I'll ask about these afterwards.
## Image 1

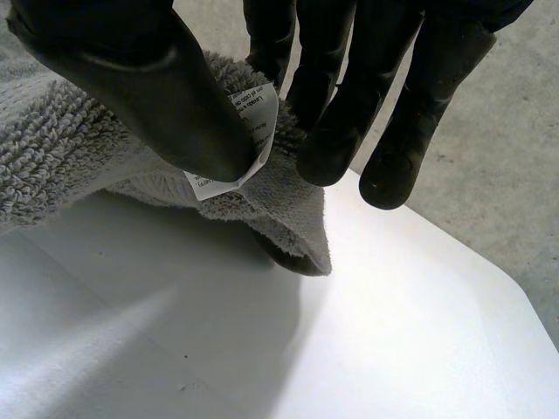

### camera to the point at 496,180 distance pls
Seen from the camera, the point at 496,180 lies at a depth of 58.1 centimeters.

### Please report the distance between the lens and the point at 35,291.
The range from the camera to the point at 35,291 is 16.9 centimeters.

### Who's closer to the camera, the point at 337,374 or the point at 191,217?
Measured from the camera, the closer of the point at 337,374 and the point at 191,217 is the point at 337,374.

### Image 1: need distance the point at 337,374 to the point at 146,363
distance from the point at 337,374 to the point at 146,363 is roughly 12.2 centimeters

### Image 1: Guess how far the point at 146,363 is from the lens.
Relative to the camera, the point at 146,363 sits at a depth of 16.7 centimeters.

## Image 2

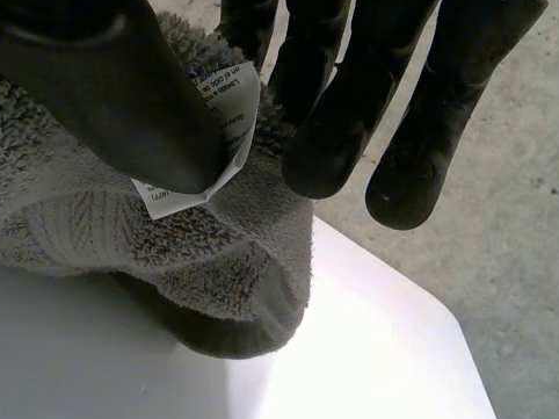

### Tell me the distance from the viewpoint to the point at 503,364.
Measured from the camera, the point at 503,364 is 68.9 centimeters away.

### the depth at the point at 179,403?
The camera sees the point at 179,403 at a depth of 23.5 centimeters.

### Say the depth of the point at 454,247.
Measured from the camera, the point at 454,247 is 65.5 centimeters away.

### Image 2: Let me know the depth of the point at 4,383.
Seen from the camera, the point at 4,383 lies at a depth of 18.8 centimeters.

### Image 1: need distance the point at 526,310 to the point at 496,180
The point at 526,310 and the point at 496,180 sit about 21.1 centimeters from each other.

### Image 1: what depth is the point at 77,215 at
The estimated depth of the point at 77,215 from the camera is 22.2 centimeters.

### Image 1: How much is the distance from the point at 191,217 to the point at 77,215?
In the real scene, the point at 191,217 and the point at 77,215 are separated by 8.6 centimeters, point to point.

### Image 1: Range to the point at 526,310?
The point at 526,310 sits 51.0 centimeters from the camera.

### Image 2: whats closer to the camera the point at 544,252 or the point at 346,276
Of the point at 544,252 and the point at 346,276, the one in front from the camera's view is the point at 346,276.

